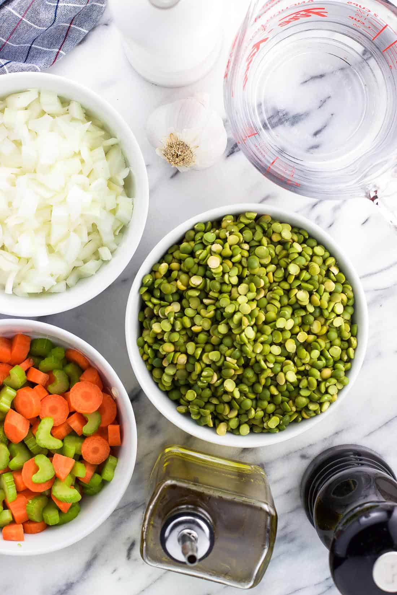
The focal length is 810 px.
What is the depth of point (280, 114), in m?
0.539
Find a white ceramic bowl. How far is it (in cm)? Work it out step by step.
Location: (163, 398)
Endpoints: (159, 410), (327, 234)
Span in the image = √((327 − 159)² + (410 − 234)²) = 243 px
Real span ≈ 15.2 cm
Distance from the camera = focal length × real span / span in the image = 810 × 15.2 / 243 = 50.7 cm
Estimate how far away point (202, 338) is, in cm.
49.1
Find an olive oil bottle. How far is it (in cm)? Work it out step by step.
Location: (209, 518)
Endpoints: (153, 467), (265, 569)
Span in the image = √((265 − 153)² + (569 − 467)²) = 151 px
Real span ≈ 9.5 cm
Distance from the camera = focal length × real span / span in the image = 810 × 9.5 / 151 = 51.0 cm
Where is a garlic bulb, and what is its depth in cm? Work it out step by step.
Location: (187, 133)
Endpoints: (150, 116), (224, 149)
Span in the image = √((224 − 150)² + (149 − 116)²) = 81 px
Real span ≈ 5.2 cm
Distance from the camera = focal length × real span / span in the image = 810 × 5.2 / 81 = 52.0 cm
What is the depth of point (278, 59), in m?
0.529
